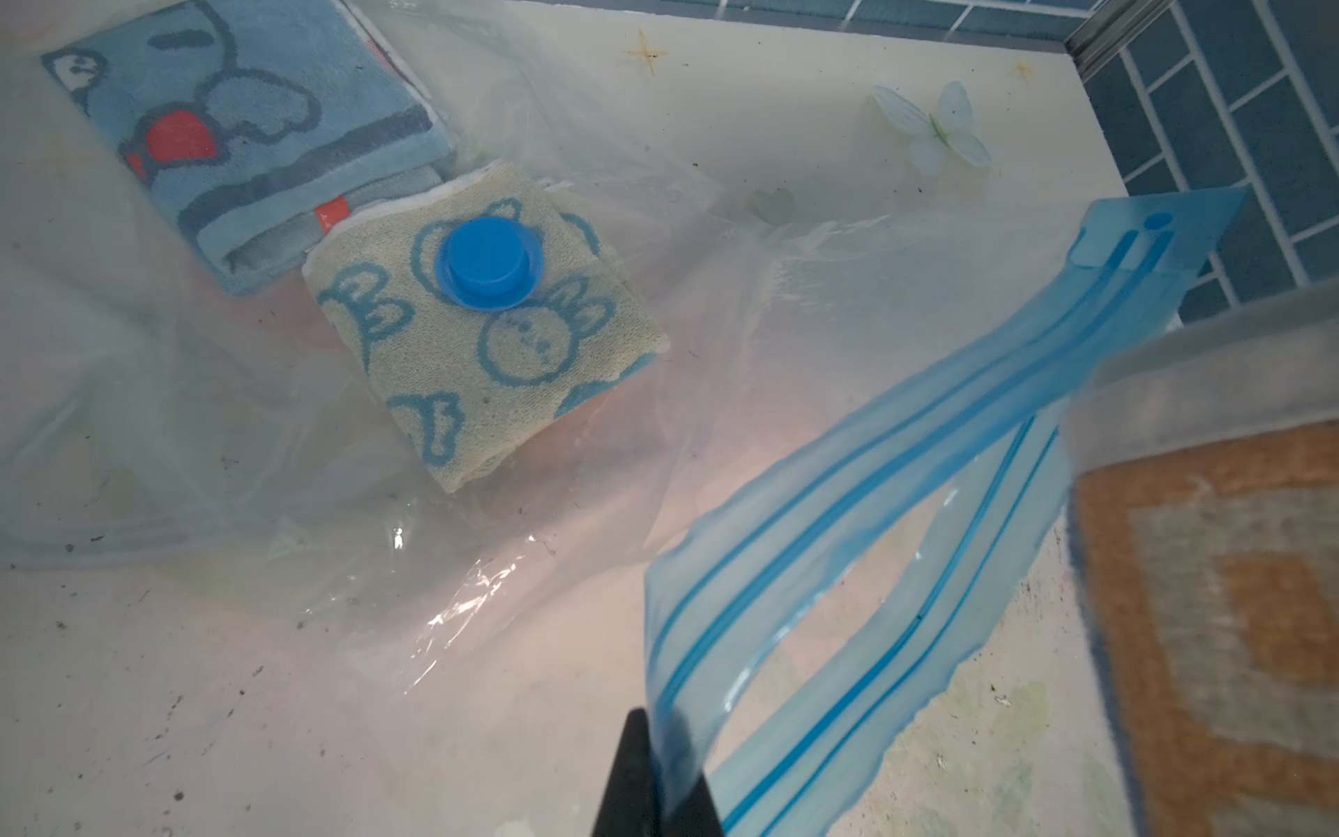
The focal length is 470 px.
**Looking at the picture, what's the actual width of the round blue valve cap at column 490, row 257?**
5.0 centimeters

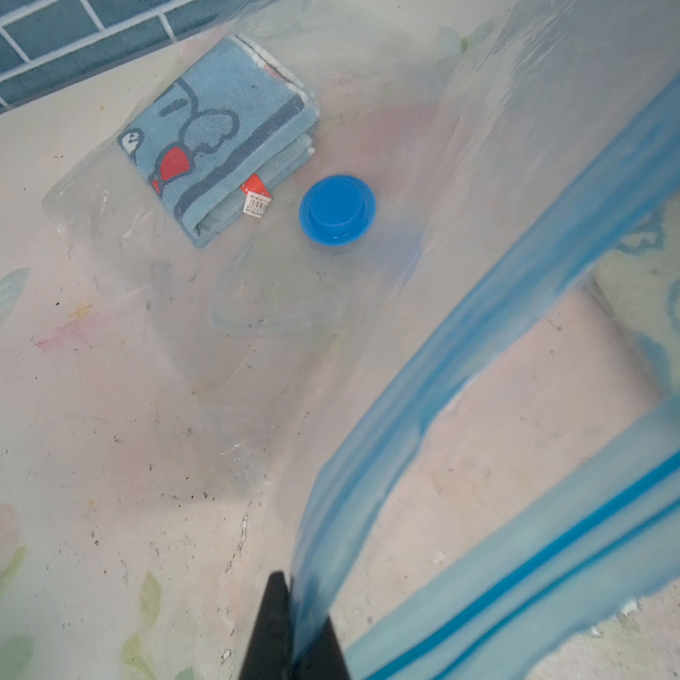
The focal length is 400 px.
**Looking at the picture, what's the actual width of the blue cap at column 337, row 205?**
5.5 centimeters

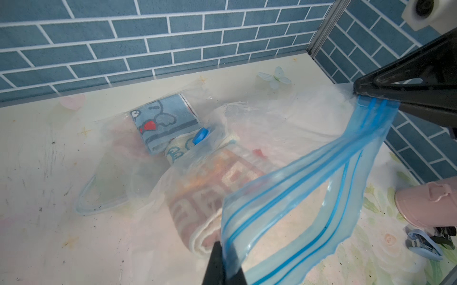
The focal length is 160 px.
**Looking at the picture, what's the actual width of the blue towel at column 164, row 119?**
13.1 centimeters

